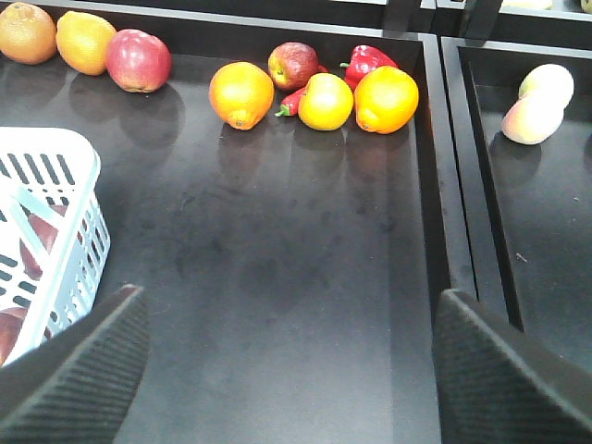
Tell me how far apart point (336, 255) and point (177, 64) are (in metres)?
0.461

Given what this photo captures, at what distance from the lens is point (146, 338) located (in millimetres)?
116

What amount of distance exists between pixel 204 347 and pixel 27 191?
0.231 meters

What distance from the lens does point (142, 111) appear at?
2.327 ft

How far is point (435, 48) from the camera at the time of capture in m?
0.726

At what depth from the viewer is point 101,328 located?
92mm

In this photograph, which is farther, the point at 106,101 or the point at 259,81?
the point at 106,101

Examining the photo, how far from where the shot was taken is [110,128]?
68.2 centimetres

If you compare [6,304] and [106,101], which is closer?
[6,304]

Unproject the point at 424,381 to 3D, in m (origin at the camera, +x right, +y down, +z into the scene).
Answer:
(0.127, 0.176, 0.465)

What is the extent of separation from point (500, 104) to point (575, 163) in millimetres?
149

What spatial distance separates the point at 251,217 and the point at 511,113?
15.79 inches

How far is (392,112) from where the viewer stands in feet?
2.110

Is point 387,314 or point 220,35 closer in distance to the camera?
point 387,314

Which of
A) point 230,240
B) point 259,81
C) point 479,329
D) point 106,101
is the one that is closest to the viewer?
point 479,329

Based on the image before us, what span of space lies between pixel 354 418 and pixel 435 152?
330 mm

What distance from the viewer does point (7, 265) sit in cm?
52.8

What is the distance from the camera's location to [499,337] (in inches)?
3.65

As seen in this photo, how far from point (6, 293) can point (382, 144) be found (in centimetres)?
51.2

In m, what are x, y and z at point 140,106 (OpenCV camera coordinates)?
(-0.245, -0.155, 0.715)

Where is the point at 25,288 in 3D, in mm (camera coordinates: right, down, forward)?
(-301, 90, 510)

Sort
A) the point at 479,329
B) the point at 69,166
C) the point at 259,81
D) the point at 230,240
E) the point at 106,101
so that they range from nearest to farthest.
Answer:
the point at 479,329
the point at 69,166
the point at 230,240
the point at 259,81
the point at 106,101

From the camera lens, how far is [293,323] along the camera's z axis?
49.8 centimetres
